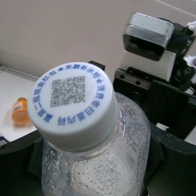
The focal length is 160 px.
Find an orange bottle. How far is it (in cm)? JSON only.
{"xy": [20, 111], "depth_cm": 54.9}
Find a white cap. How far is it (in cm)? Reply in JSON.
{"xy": [74, 98], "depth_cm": 6.6}
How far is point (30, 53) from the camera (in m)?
0.750
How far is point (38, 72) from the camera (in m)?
0.834
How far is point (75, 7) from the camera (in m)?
0.606
